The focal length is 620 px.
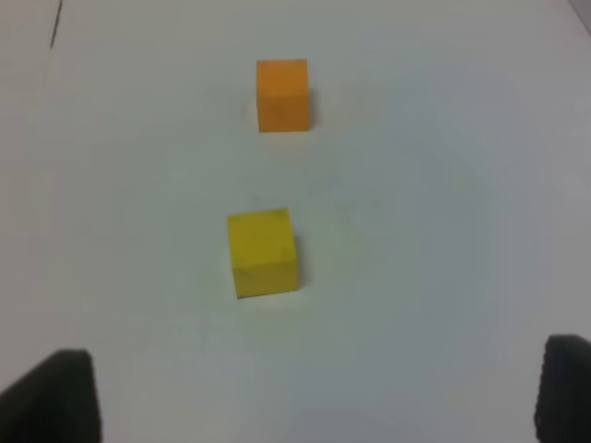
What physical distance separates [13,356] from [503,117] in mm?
405

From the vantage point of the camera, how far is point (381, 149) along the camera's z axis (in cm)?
49.6

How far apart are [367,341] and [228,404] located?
0.09m

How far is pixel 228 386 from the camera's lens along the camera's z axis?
0.37 meters

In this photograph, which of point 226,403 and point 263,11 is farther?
point 263,11

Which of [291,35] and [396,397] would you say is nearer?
[396,397]

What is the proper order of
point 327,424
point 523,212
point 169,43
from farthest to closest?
1. point 169,43
2. point 523,212
3. point 327,424

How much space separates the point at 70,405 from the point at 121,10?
1.854 ft

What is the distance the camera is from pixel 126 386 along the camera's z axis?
14.55 inches

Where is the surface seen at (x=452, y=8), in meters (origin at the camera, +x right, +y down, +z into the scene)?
(0.154, -0.208, 0.617)

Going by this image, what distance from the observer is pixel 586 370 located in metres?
0.10

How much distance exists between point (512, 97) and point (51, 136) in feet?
1.25

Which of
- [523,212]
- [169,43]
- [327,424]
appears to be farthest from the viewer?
[169,43]

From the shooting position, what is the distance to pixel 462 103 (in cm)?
53.1

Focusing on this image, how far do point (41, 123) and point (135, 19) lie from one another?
0.15 meters

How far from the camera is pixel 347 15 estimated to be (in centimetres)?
60.6

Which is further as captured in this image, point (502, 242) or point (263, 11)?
point (263, 11)

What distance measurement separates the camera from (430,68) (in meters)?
0.56

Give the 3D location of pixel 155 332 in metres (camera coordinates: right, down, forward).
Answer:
(-0.088, 0.070, 0.391)

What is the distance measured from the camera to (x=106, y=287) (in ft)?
1.35

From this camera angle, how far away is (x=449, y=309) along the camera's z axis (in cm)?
40.7

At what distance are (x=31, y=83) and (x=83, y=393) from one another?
0.49 meters

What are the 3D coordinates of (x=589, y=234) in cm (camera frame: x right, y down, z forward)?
(20.7, 0.9, 44.7)
